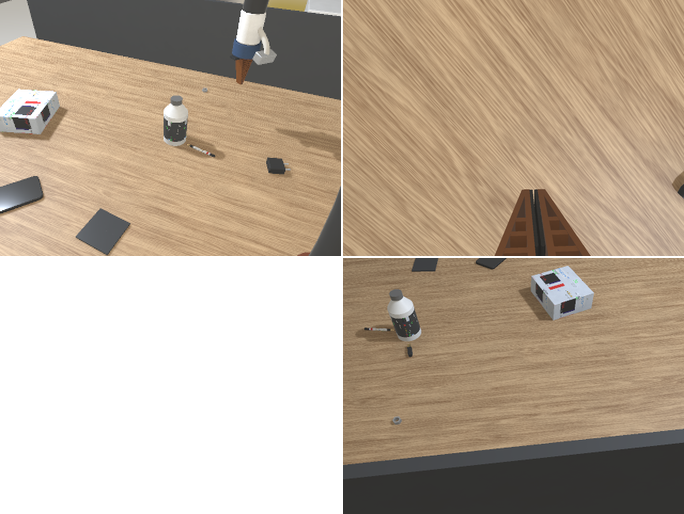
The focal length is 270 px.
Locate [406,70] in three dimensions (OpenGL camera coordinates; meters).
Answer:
(-0.080, 0.043, -0.207)

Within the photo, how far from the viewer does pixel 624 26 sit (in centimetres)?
19.8

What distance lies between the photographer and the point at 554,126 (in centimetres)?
21.9

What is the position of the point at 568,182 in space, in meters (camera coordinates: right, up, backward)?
(0.047, -0.047, -0.233)

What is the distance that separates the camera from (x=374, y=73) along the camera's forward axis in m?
0.21

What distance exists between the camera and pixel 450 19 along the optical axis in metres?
0.20

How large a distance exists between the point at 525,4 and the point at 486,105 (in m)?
0.08

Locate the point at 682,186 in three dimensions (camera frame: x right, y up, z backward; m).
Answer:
(0.148, -0.051, -0.231)

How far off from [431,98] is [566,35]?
11.3cm

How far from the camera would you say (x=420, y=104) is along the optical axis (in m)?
0.21

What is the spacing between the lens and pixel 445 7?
0.20 m

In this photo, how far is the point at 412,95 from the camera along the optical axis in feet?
0.70

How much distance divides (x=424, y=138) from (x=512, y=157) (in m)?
0.07

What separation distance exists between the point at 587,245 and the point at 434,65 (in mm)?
207

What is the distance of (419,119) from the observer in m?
0.22

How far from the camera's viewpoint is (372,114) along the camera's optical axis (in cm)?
21.6

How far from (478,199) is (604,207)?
11.2cm
